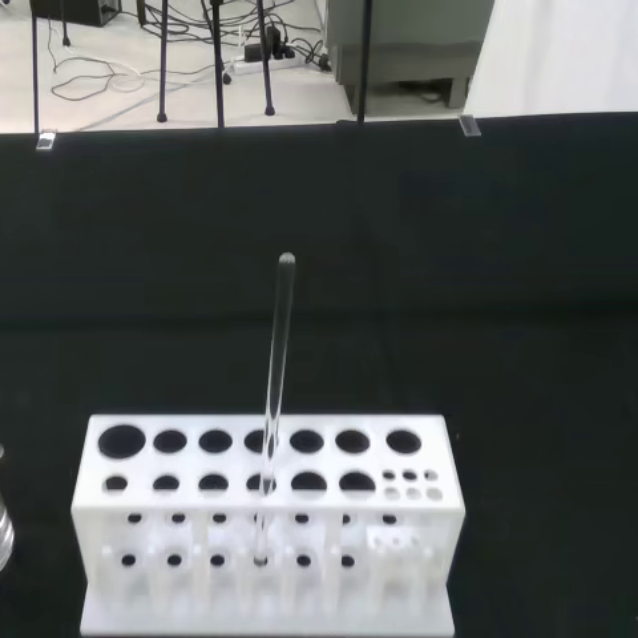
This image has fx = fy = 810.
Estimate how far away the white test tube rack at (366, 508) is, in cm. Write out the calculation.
Physical span ≈ 22.7 cm
Opposite edges: (75, 524), (460, 526)
Span in pixels = sqrt((460 - 75)^2 + (526 - 524)^2) = 385 px
Depth = focal length * physical span / span in pixels = 810 * 22.7 / 385 = 47.8 cm
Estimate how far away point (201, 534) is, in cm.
48.8
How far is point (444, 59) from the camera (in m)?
2.344
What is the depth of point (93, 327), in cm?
71.7
